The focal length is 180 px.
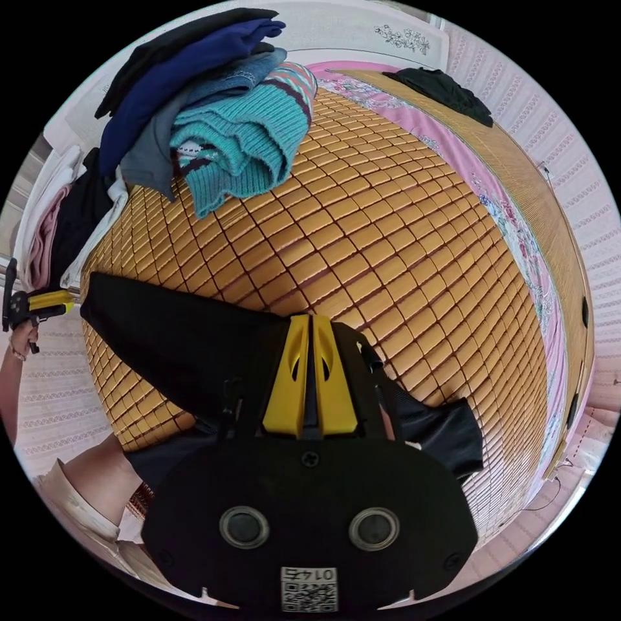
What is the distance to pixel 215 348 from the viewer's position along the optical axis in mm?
214

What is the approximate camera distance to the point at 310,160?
0.790 ft

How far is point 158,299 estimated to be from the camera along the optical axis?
8.70 inches

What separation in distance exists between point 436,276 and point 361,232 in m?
0.123

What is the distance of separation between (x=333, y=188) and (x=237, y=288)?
0.665ft

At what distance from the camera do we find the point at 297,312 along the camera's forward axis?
0.714ft

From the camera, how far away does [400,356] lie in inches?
8.32

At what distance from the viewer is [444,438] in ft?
0.623

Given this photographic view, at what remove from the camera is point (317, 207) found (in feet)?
0.751

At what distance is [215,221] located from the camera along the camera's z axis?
23.2 centimetres

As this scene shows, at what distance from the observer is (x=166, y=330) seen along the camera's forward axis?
0.218m

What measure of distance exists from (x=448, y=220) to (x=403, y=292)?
17.1cm

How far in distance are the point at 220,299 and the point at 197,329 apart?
5.3cm

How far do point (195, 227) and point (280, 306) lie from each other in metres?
0.194

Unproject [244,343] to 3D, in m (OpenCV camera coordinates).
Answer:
(-0.081, 0.035, 0.213)

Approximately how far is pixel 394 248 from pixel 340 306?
0.112 m

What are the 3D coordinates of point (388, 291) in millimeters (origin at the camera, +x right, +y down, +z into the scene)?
(99, -30, 218)

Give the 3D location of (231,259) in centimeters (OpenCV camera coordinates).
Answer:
(-10.7, -7.6, 22.6)
